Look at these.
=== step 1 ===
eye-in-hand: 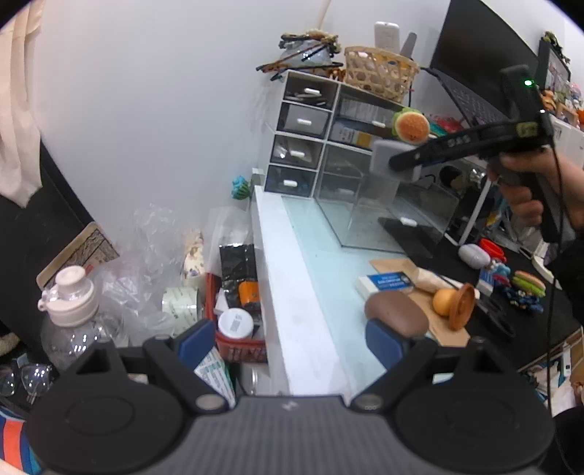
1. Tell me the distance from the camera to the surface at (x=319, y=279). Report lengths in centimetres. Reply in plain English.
The range from the camera to the surface at (x=319, y=279) is 24.7 centimeters.
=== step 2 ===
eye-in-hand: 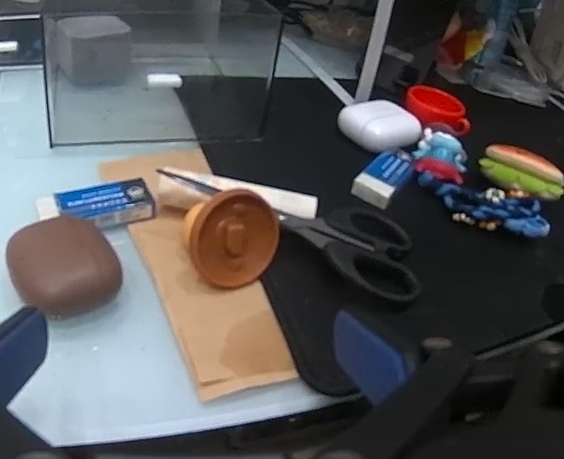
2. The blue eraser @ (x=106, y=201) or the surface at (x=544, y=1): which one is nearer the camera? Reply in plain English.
Looking at the blue eraser @ (x=106, y=201) and the surface at (x=544, y=1), the camera sits closer to the blue eraser @ (x=106, y=201).
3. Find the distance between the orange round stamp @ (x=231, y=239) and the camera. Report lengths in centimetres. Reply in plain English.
The orange round stamp @ (x=231, y=239) lies at roughly 22.7 centimeters from the camera.
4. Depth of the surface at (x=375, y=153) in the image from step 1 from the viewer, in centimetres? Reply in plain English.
In camera coordinates, the surface at (x=375, y=153) in the image from step 1 has a depth of 28.5 centimeters.
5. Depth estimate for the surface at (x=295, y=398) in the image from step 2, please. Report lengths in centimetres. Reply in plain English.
The camera sees the surface at (x=295, y=398) in the image from step 2 at a depth of 19.7 centimeters.
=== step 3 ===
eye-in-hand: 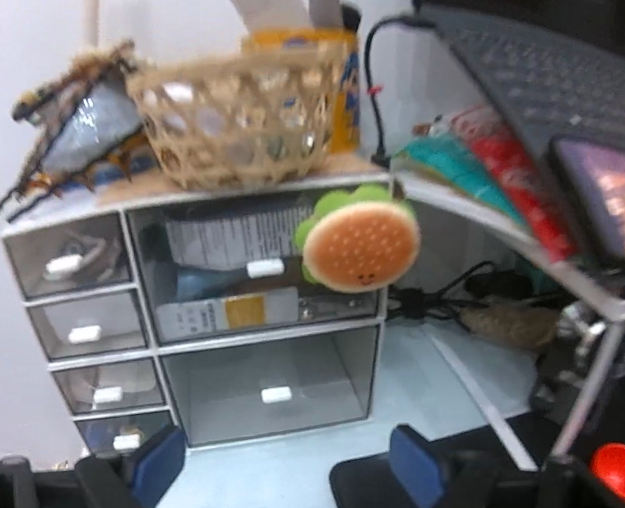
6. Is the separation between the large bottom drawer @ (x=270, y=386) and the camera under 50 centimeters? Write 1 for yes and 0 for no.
1
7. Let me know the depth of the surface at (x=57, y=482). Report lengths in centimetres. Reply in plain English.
The distance from the camera to the surface at (x=57, y=482) is 7.3 centimeters.
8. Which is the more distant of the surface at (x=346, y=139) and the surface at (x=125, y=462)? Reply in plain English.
Ranking the surface at (x=346, y=139) and the surface at (x=125, y=462) by depth, the farther comes out as the surface at (x=346, y=139).
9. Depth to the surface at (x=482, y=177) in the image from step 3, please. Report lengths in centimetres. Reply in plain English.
By my estimate, the surface at (x=482, y=177) in the image from step 3 is 29.1 centimeters from the camera.
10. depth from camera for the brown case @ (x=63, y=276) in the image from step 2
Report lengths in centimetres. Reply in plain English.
From where the picture was taken, the brown case @ (x=63, y=276) in the image from step 2 is about 18.9 centimeters away.
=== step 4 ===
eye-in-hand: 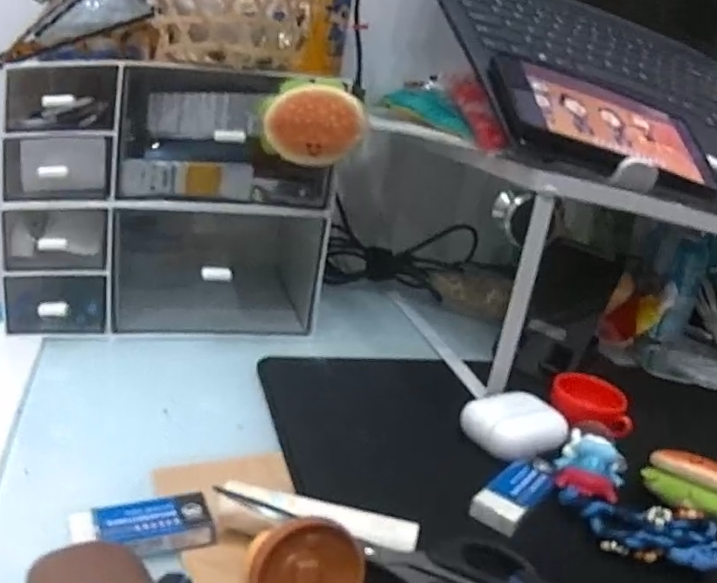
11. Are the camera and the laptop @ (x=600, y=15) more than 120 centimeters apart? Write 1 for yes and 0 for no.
0
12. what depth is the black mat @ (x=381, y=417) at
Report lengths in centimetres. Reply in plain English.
The camera sees the black mat @ (x=381, y=417) at a depth of 36.5 centimeters.
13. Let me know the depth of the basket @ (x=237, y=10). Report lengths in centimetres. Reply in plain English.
From the viewpoint of this photo, the basket @ (x=237, y=10) is 36.3 centimeters away.
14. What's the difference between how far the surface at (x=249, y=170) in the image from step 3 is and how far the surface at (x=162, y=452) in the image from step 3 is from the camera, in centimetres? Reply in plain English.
Along the viewing axis, the surface at (x=249, y=170) in the image from step 3 lies beyond the surface at (x=162, y=452) in the image from step 3 by 9.9 centimeters.
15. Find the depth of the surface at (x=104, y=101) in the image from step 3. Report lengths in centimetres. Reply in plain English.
The surface at (x=104, y=101) in the image from step 3 sits 24.6 centimeters from the camera.
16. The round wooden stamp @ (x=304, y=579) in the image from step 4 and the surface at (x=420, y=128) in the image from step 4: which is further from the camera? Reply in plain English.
Seen from the camera, of the round wooden stamp @ (x=304, y=579) in the image from step 4 and the surface at (x=420, y=128) in the image from step 4 the further one is the surface at (x=420, y=128) in the image from step 4.
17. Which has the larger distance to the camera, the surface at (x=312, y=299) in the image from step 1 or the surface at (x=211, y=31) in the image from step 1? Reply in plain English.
Between the surface at (x=312, y=299) in the image from step 1 and the surface at (x=211, y=31) in the image from step 1, the one lying at greater depth is the surface at (x=211, y=31) in the image from step 1.
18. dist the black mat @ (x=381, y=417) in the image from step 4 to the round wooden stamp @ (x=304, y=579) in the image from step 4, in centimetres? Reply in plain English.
The black mat @ (x=381, y=417) in the image from step 4 and the round wooden stamp @ (x=304, y=579) in the image from step 4 sit about 16.4 centimeters from each other.
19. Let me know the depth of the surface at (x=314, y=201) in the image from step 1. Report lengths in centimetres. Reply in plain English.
The surface at (x=314, y=201) in the image from step 1 sits 40.9 centimeters from the camera.
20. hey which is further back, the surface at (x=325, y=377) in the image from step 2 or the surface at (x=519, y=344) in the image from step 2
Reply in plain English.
Between the surface at (x=325, y=377) in the image from step 2 and the surface at (x=519, y=344) in the image from step 2, the more distant from the lens is the surface at (x=519, y=344) in the image from step 2.
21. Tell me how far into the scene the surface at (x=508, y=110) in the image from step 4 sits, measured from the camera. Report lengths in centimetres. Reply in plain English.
The range from the camera to the surface at (x=508, y=110) in the image from step 4 is 35.7 centimeters.
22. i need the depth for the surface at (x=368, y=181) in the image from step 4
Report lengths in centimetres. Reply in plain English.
Measured from the camera, the surface at (x=368, y=181) in the image from step 4 is 61.0 centimeters away.
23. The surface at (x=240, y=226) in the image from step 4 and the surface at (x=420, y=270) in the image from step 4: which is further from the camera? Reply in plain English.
Seen from the camera, of the surface at (x=240, y=226) in the image from step 4 and the surface at (x=420, y=270) in the image from step 4 the further one is the surface at (x=420, y=270) in the image from step 4.
